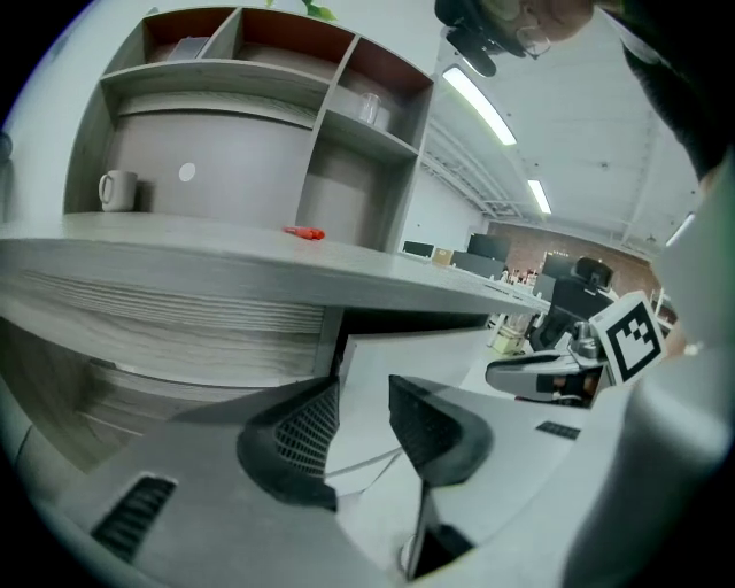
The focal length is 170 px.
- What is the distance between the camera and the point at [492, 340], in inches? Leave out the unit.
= 74.1
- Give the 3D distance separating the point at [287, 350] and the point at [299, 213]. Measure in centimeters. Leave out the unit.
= 42.1
